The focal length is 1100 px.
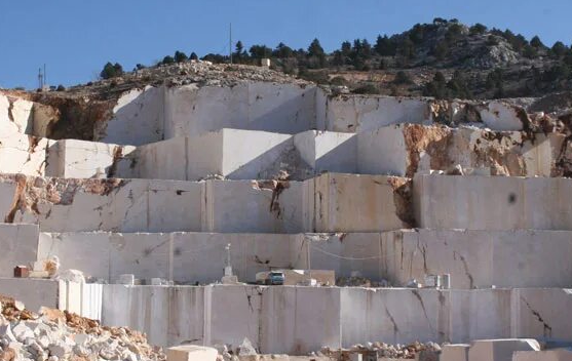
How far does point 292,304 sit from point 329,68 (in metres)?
42.3

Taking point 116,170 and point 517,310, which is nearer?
point 517,310

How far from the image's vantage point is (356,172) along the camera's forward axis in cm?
3144

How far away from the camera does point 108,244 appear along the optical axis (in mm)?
26455

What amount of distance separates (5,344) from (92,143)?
14.9m

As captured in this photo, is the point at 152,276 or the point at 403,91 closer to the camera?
the point at 152,276

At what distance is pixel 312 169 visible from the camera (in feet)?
101

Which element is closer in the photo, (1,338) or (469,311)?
(1,338)

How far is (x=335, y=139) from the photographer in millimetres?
31444

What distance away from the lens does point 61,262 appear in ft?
85.2

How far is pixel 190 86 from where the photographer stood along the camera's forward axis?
3463cm

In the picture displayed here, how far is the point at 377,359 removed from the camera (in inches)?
863

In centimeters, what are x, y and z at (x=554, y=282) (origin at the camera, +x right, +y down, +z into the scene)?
(652, 249, 2717)

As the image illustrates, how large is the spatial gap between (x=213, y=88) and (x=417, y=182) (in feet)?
27.5

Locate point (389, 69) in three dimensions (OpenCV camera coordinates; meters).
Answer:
(5.97, -6.42, 63.93)

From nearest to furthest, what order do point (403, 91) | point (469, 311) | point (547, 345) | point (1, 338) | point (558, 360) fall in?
point (558, 360), point (547, 345), point (1, 338), point (469, 311), point (403, 91)

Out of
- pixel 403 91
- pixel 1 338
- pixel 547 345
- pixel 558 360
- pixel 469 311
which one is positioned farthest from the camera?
pixel 403 91

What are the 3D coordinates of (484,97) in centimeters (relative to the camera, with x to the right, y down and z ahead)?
(937, -391, 5268)

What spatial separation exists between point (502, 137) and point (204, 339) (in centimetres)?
1254

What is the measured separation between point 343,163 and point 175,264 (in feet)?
22.3

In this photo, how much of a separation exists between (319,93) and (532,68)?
2501 cm

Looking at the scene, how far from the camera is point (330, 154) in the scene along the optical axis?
31.2 metres

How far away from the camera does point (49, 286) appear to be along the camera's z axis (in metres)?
21.5
